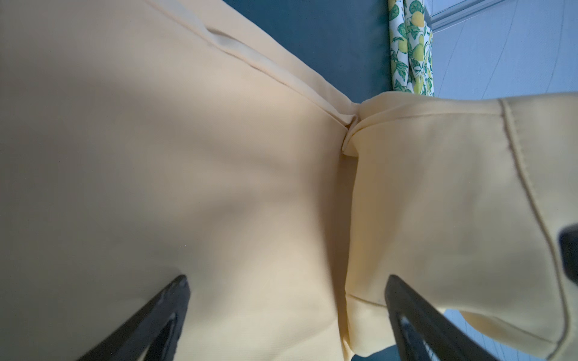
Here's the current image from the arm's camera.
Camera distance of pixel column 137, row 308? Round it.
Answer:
8 cm
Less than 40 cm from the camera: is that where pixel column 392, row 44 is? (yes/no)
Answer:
yes
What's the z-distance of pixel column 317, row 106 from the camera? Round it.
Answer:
16 cm
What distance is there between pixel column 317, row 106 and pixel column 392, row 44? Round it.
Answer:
22 cm
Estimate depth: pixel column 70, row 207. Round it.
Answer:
7 cm
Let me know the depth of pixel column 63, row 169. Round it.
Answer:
7 cm
